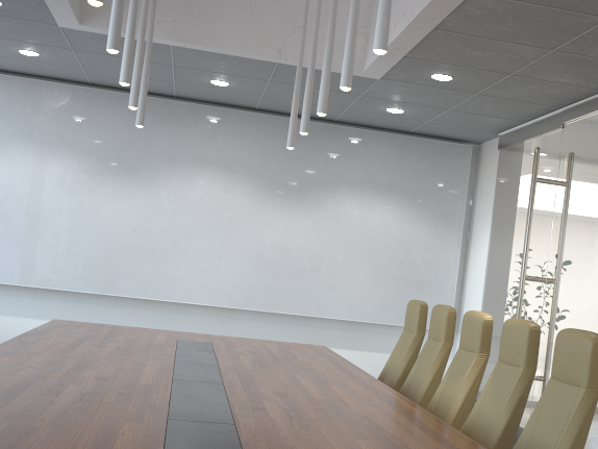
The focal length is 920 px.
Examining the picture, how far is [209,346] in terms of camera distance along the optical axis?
22.8 feet

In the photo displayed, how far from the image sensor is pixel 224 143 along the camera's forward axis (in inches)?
462

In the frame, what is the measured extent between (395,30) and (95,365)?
12.7 feet

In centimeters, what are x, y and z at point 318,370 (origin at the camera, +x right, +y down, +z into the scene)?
(13, 96, 606)

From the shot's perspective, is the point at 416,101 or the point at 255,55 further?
the point at 416,101

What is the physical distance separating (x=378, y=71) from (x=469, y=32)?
5.79 ft

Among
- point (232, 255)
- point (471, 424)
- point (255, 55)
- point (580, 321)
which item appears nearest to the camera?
point (471, 424)

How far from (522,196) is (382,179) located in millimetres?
2209

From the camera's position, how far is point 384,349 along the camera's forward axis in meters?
12.1

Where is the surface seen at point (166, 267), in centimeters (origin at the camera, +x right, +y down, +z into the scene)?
(-162, 53, 1159)

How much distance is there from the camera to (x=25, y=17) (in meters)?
8.65

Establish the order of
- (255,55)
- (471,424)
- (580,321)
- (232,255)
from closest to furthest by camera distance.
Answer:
(471,424) → (580,321) → (255,55) → (232,255)

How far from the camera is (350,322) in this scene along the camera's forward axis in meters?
12.0

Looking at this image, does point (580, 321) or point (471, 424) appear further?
point (580, 321)

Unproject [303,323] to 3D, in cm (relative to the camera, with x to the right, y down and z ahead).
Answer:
(6, 128, 1197)

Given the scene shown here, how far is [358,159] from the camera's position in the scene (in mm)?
11923

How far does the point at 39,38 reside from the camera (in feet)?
31.0

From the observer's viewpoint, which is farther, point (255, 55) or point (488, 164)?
point (488, 164)

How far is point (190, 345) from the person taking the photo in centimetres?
687

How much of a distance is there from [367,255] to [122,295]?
10.1 ft

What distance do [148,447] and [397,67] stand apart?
6.07 metres

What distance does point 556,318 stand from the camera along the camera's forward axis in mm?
8851

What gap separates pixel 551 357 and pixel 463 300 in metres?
3.30
